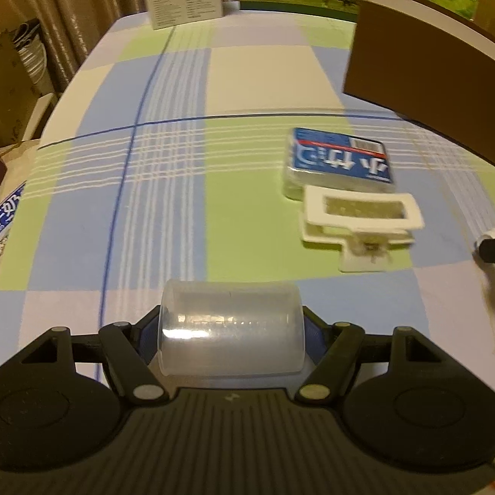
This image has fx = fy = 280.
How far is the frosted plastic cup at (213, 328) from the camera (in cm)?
12.8
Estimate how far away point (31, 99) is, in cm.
86.8
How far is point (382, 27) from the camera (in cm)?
18.1
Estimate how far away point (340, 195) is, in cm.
17.3
